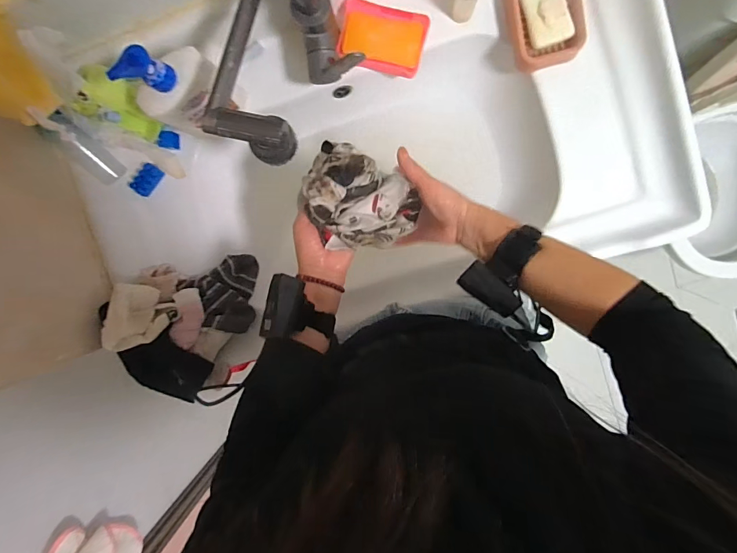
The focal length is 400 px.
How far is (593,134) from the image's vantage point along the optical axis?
55.9cm

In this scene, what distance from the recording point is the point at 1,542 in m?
0.60

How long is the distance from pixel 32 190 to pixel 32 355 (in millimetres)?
217

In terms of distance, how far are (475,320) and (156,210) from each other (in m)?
0.51

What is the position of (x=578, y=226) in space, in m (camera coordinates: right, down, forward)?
(0.305, -0.073, 0.582)

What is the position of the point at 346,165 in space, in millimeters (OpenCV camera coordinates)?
(-24, -121, 439)

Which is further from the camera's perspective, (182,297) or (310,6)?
(182,297)

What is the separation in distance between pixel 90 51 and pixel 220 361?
1.445 feet

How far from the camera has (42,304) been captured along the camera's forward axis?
21.22 inches

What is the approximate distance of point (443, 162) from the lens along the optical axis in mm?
700

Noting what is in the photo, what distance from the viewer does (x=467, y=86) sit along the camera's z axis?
24.23 inches

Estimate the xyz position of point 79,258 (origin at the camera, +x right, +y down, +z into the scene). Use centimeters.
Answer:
(-42.1, -2.6, 58.4)

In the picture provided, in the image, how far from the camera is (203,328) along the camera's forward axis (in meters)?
0.57

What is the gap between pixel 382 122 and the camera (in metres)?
0.67

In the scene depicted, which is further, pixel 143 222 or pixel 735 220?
pixel 735 220

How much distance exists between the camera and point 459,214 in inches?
18.52

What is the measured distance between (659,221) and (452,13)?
1.320 ft

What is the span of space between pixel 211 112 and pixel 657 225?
0.57 m

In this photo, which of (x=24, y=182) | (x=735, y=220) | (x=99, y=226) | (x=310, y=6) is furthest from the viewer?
(x=735, y=220)

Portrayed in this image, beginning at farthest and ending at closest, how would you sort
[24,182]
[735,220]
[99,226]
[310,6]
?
[735,220] → [99,226] → [24,182] → [310,6]

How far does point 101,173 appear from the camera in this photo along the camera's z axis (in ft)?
1.94

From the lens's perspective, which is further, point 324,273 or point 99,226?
point 99,226

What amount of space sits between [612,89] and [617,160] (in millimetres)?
93
